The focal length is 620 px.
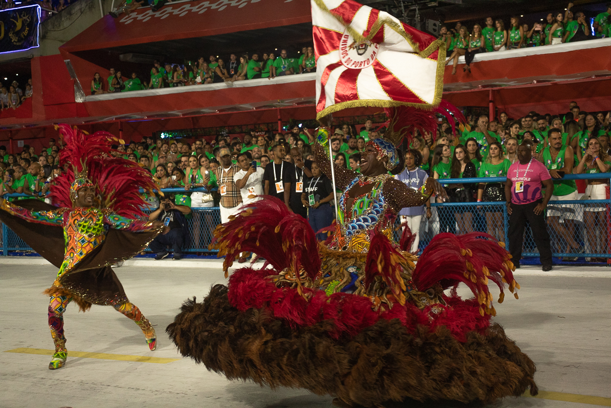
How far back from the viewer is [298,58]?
58.5 ft

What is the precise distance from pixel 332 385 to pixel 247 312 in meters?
0.67

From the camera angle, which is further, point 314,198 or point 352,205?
point 314,198

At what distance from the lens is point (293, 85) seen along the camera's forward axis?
16.9 metres

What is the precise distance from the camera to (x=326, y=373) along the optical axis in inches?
134

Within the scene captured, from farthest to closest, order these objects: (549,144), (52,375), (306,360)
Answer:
(549,144), (52,375), (306,360)

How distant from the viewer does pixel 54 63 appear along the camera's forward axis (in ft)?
74.7

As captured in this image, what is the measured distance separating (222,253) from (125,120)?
1729 cm

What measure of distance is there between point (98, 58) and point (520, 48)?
1521cm

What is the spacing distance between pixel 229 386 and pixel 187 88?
1511cm

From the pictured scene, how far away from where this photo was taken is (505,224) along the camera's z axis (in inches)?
371

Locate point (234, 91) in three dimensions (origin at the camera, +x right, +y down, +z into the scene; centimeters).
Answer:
(-205, -324, 1797)

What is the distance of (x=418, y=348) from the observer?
3.40m

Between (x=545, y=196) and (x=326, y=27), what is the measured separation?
17.9 feet

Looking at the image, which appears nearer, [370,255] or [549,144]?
[370,255]

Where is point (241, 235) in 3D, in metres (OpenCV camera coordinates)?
(-0.40, 0.19, 3.89)

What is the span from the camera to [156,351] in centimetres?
586

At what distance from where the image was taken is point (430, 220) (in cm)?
1004

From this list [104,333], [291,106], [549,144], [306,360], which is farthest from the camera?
[291,106]

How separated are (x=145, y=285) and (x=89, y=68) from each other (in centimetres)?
1529

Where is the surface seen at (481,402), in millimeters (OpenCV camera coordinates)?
(1128, 1267, 3975)

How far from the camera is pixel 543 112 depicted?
50.1ft

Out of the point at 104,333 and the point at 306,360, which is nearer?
the point at 306,360
